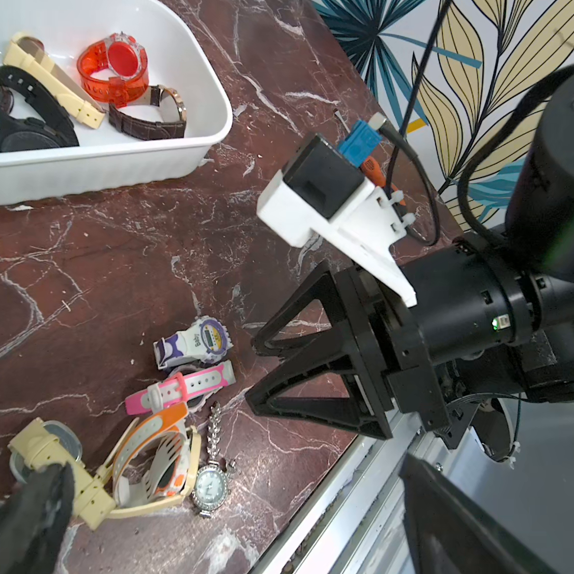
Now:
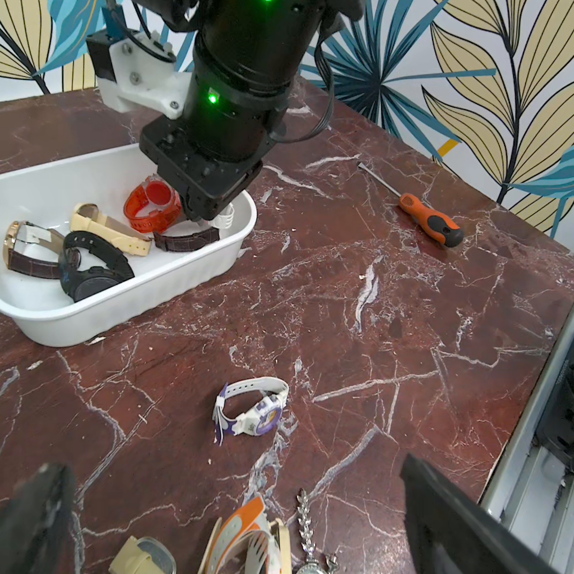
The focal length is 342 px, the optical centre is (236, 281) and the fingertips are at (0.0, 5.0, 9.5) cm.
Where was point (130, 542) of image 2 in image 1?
[35, 423]
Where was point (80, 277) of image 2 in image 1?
[12, 125]
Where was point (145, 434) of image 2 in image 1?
[66, 321]
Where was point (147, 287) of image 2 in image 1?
[94, 164]
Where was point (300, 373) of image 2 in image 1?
[237, 298]
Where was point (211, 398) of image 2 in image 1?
[144, 302]
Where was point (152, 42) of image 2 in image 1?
out of view
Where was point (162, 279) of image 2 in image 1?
[113, 160]
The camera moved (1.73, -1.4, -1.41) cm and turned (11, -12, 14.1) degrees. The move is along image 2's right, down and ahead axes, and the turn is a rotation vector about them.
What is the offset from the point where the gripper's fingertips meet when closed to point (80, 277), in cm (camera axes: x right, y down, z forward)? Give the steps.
Same point in image 1: (12, 125)
Lens distortion: small, but non-square pixels can throw off triangulation
Depth ≈ 28.4 cm
Right of the camera = (x − centre x) × depth / focal length = (80 − 236) × 28.4 / 342 = -13.0 cm
Down from the camera = (y − centre y) × depth / focal length = (277 − 281) × 28.4 / 342 = -0.3 cm
From the fingertips = (right, down, depth) − fingertips = (-13.0, -0.3, 28.4) − (0.0, 5.0, 9.5) = (-13.0, -5.3, 18.9) cm
Would closing now pinch that exact spot? no
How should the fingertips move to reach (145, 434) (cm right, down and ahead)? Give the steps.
Same point in image 1: (66, 321)
Lens distortion: small, but non-square pixels can throw off triangulation
Depth ≈ 26.5 cm
Right of the camera ≈ -7.1 cm
Down from the camera ≈ 11.1 cm
From the fingertips = (right, down, depth) − fingertips = (-7.1, 11.1, 26.5) − (0.0, 5.0, 9.5) = (-7.1, 6.1, 17.0) cm
Would closing now pinch that exact spot? no
